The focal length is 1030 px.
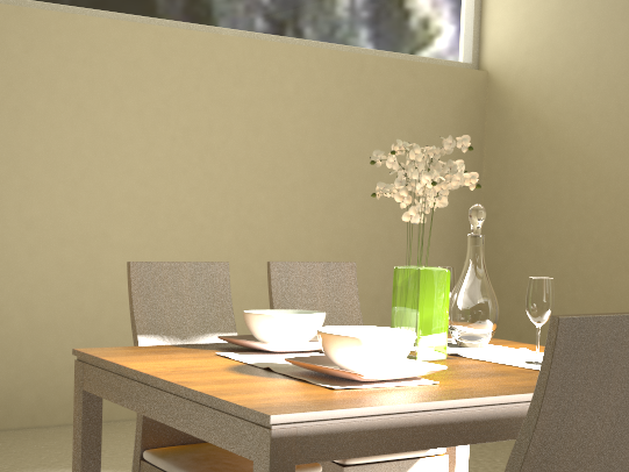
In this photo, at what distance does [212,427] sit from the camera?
212cm

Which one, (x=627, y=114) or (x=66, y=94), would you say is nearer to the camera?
(x=66, y=94)

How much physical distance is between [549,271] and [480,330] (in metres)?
3.74

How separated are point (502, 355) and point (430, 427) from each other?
85 centimetres

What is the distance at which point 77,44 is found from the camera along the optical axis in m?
5.46

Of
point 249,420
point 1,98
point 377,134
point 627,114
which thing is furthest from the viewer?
point 377,134

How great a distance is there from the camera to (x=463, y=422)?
2.21 metres

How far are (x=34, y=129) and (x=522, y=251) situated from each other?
3.27 metres

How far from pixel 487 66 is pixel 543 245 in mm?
1328

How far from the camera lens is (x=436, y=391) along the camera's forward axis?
2289 millimetres

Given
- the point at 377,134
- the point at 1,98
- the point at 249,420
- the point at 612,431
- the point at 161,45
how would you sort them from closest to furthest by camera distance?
the point at 612,431 → the point at 249,420 → the point at 1,98 → the point at 161,45 → the point at 377,134

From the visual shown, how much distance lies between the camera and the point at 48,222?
212 inches

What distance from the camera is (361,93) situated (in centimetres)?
654

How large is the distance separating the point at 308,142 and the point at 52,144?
1636mm

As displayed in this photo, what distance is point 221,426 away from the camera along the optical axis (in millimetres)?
2085

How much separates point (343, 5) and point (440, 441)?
4.79 metres

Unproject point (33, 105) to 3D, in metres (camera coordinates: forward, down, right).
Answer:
(5.33, -0.68, -1.47)

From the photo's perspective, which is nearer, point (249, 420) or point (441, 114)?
point (249, 420)

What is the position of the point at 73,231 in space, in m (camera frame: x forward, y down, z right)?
(5.47, -0.02, -1.29)

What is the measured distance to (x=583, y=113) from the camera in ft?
21.2

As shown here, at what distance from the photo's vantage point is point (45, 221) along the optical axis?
5.38 meters

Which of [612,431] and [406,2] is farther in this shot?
[406,2]

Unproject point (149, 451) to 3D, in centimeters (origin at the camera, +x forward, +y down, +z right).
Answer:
(295, 63, -48)
